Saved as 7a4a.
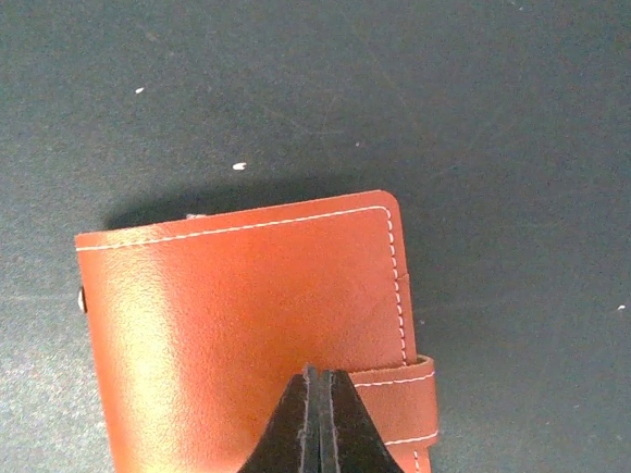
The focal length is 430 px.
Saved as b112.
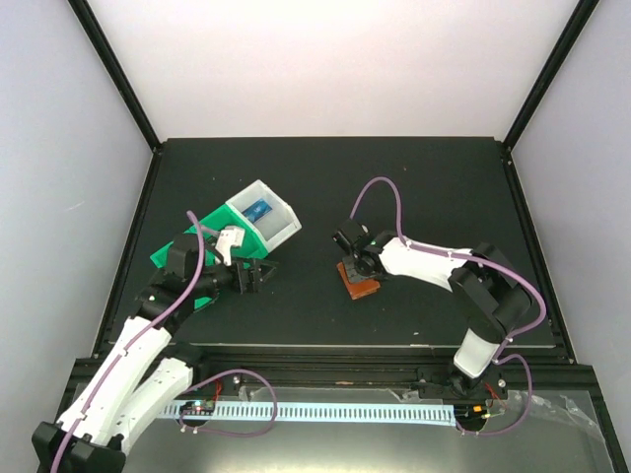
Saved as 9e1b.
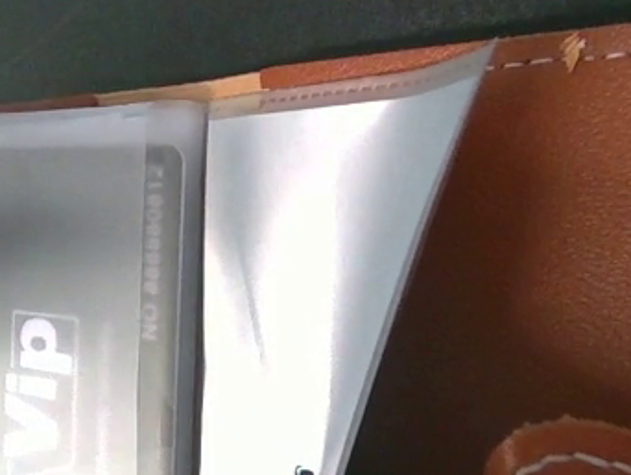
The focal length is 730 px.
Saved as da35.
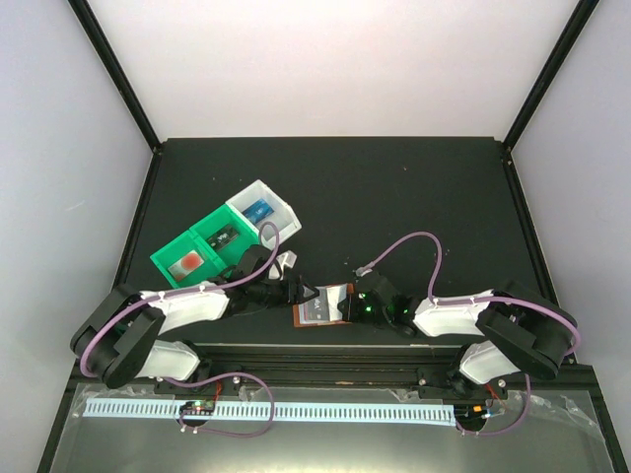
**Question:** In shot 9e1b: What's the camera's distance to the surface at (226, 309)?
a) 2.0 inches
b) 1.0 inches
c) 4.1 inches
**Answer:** c)

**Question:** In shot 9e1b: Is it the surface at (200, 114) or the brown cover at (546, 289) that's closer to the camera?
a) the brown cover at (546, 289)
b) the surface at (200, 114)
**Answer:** a)

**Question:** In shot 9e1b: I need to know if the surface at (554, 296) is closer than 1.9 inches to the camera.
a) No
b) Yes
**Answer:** a)

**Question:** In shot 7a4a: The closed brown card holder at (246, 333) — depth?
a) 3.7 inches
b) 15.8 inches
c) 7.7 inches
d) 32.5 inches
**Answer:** a)

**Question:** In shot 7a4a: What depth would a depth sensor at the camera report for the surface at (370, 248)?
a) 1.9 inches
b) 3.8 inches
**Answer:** b)

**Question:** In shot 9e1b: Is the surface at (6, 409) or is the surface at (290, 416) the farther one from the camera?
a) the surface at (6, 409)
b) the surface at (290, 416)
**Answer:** a)

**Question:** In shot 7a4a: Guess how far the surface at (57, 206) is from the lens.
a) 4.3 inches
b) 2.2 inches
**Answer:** a)

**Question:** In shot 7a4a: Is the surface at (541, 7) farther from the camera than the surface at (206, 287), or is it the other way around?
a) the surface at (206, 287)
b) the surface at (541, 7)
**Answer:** b)

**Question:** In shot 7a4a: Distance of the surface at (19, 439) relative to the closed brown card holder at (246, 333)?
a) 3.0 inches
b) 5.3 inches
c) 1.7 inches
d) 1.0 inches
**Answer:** a)

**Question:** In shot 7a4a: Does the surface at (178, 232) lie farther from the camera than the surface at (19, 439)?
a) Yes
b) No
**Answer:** b)

